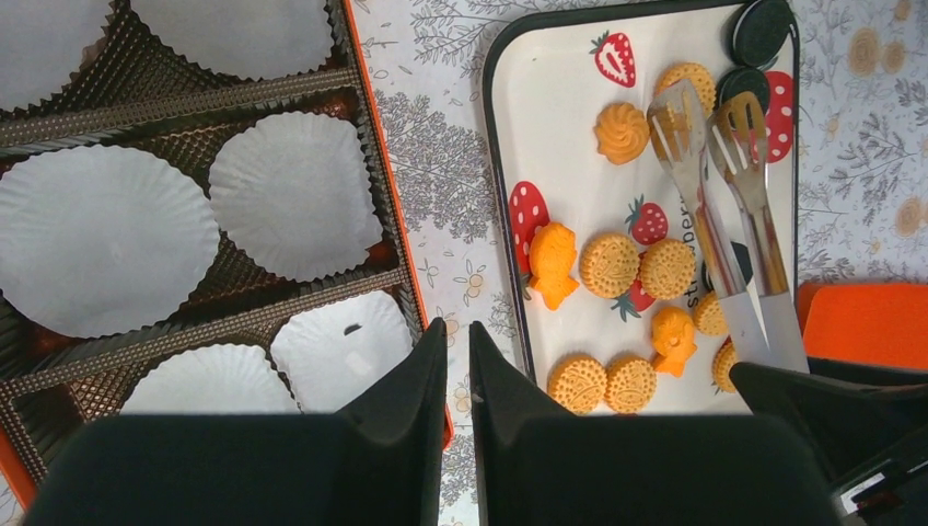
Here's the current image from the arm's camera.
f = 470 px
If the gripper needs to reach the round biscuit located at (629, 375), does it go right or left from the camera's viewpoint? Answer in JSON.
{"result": "right"}
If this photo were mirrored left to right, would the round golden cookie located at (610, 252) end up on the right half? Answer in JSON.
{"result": "no"}
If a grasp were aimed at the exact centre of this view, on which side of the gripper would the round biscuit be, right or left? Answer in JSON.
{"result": "right"}
